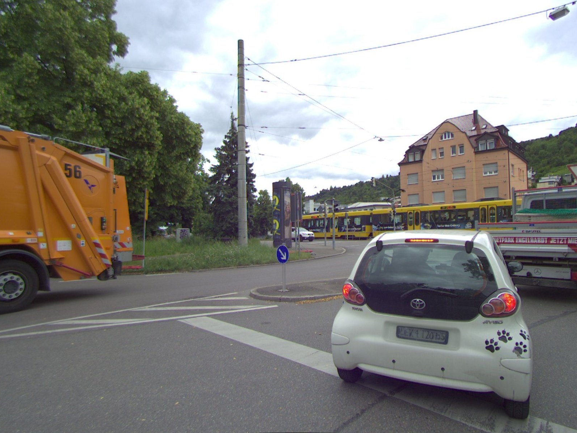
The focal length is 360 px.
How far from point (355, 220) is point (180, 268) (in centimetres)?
3003

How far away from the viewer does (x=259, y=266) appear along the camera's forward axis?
15061 millimetres

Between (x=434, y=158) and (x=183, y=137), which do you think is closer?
(x=183, y=137)

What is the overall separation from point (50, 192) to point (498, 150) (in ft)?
173

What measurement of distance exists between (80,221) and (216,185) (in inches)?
926

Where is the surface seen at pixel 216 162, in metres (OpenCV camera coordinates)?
(-6.50, -4.69, 32.49)

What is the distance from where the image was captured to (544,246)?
6.61m

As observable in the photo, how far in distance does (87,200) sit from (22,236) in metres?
1.47

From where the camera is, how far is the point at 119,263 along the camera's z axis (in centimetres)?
874

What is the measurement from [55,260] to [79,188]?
1.55m

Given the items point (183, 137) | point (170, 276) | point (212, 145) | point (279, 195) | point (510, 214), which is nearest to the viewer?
point (510, 214)

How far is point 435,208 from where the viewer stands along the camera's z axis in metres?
37.7

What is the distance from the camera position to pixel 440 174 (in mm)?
56985

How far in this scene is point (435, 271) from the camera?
3.69m

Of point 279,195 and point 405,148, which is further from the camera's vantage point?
point 405,148

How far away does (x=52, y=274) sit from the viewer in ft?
24.4

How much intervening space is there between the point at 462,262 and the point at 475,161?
175 feet

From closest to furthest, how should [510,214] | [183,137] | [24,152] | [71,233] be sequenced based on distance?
[24,152] < [71,233] < [510,214] < [183,137]

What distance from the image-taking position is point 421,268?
12.9 feet

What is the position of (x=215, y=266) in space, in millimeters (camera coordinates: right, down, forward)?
(-3215, 2126, 15844)

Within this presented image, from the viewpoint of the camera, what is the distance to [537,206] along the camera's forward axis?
28.1 feet

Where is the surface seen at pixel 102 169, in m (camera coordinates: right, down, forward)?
(-4.42, -1.06, 8.59)

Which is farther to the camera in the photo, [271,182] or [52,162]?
[271,182]
